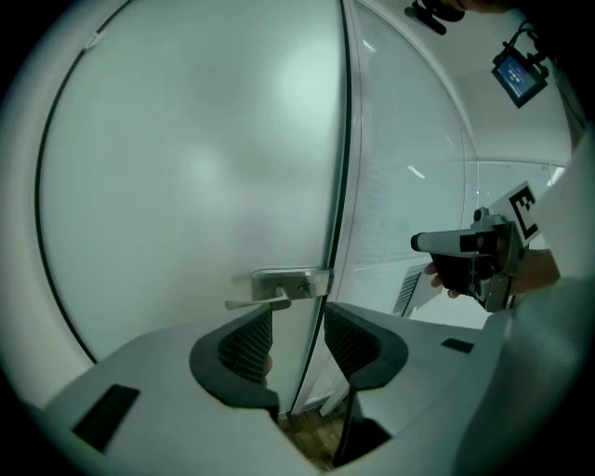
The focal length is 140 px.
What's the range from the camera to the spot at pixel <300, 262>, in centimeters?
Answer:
approx. 30 cm
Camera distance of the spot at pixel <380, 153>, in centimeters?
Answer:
approx. 30 cm
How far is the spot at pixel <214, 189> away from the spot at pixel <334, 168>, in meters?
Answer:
approx. 0.24 m
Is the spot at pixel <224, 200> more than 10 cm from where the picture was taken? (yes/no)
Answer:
yes
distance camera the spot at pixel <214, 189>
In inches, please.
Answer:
approx. 8 in
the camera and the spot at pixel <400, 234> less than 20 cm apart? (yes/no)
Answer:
no
